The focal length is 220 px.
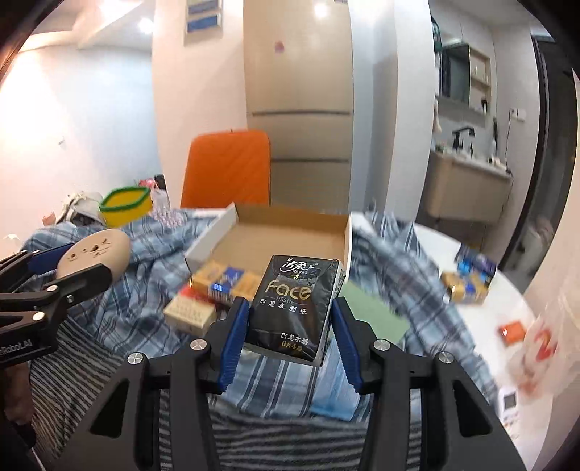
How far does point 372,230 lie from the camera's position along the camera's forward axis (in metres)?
0.456

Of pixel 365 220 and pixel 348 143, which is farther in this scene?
pixel 348 143

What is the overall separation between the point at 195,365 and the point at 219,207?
29.66 inches

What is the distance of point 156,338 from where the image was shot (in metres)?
0.234

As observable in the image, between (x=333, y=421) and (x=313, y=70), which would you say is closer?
(x=333, y=421)

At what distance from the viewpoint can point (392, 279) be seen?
11.68 inches

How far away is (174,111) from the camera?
134.5cm

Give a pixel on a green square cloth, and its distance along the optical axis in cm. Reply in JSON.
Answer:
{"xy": [373, 315], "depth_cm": 23.0}

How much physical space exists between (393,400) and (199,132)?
71.60 inches

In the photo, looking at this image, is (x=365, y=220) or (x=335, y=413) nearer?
(x=335, y=413)

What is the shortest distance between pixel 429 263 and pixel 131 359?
387mm

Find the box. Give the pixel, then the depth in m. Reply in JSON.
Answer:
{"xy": [283, 232], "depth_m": 0.434}

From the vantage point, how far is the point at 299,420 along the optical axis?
0.477ft

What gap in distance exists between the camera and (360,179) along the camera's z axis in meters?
1.617

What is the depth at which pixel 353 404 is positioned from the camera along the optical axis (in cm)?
15.4

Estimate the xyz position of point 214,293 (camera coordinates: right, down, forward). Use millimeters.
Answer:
(-87, 56, 243)

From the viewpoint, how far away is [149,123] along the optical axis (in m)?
2.422

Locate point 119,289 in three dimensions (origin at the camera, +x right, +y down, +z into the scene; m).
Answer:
(-0.286, 0.076, 0.287)

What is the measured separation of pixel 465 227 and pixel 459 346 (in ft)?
7.053

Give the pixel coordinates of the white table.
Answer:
(508, 308)
